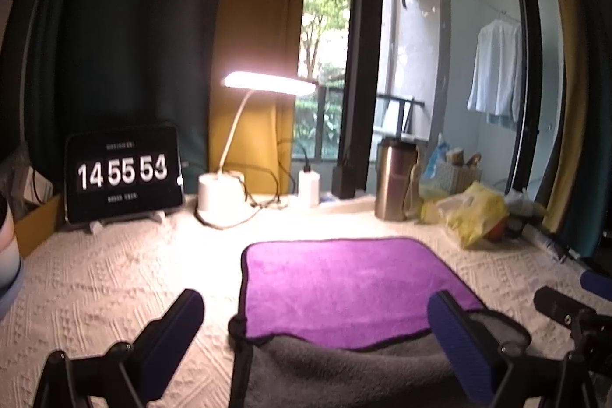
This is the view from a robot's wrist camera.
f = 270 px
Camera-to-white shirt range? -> Estimated at 144.9 cm.
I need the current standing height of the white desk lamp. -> I'd say 24.1 cm.
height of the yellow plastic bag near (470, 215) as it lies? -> Its top is 9.7 cm up.
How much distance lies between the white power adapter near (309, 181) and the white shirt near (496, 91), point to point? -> Looks like 183.4 cm.
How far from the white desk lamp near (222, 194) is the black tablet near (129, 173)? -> That's roughly 19.7 cm.
